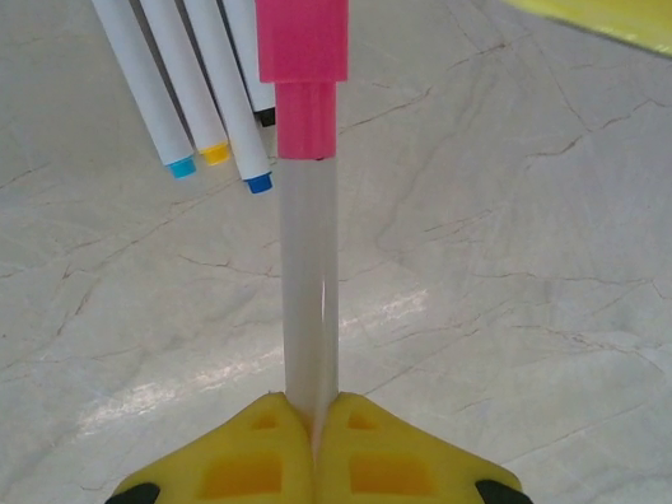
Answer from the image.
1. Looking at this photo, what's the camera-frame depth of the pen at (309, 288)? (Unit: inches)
The pen at (309, 288) sits about 3.0 in away.
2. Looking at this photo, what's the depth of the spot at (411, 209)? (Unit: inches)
The spot at (411, 209) sits about 7.5 in away.
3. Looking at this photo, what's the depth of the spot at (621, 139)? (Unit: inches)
The spot at (621, 139) sits about 8.7 in away.
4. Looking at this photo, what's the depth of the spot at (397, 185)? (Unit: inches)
The spot at (397, 185) sits about 7.3 in away.
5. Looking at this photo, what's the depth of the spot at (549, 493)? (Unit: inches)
The spot at (549, 493) sits about 10.2 in away.
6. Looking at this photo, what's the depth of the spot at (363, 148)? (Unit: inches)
The spot at (363, 148) sits about 6.9 in away.
